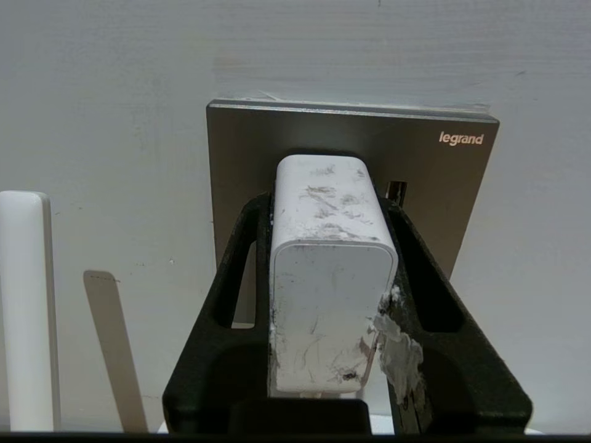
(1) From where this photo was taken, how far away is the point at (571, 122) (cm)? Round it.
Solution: 12
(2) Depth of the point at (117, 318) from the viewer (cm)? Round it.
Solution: 17
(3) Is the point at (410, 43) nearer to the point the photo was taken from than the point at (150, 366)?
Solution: yes
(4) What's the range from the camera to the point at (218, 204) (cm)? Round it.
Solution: 13
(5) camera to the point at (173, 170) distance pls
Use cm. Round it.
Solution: 13
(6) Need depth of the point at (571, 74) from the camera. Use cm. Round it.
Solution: 11
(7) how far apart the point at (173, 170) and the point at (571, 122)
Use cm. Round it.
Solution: 12
